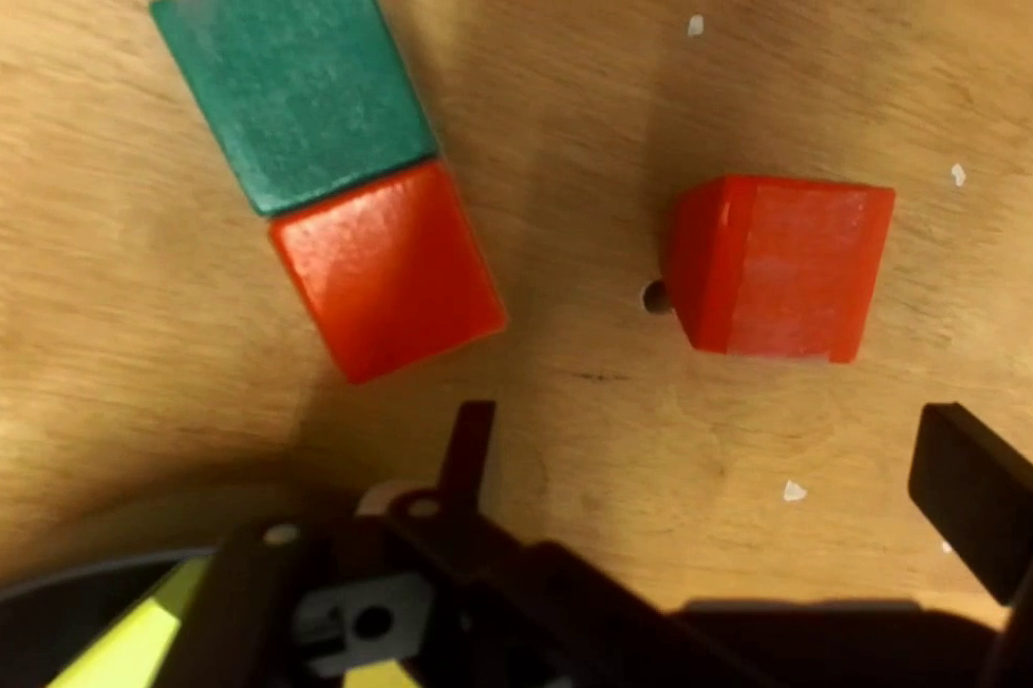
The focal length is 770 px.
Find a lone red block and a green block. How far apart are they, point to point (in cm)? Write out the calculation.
Lone red block: at (805, 268), depth ≈ 16.0 cm
Green block: at (302, 94), depth ≈ 14.1 cm
Offset across the image ≈ 10.1 cm
Depth offset = 16.0 − 14.1 = 1.9 cm
Total distance = √(offset across the image² + depth offset²) = √(10.1² + 1.9²) = 10.3 cm
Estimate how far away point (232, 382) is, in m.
0.185
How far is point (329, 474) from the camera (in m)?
0.198
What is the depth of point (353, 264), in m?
0.154
